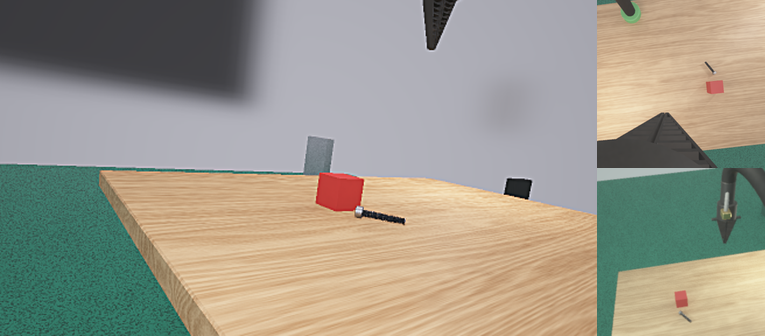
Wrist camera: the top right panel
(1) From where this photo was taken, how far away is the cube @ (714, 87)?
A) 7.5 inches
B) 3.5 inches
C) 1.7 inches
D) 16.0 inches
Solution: D
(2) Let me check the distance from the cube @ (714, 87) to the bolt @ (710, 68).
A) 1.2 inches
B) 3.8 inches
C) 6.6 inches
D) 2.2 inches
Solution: B
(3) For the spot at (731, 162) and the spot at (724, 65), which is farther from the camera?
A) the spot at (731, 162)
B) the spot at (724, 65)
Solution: A
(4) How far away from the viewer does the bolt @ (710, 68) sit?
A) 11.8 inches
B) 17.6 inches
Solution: B
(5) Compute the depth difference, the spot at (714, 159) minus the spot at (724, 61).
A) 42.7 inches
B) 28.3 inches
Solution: B
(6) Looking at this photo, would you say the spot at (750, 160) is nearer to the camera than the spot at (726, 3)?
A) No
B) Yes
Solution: A
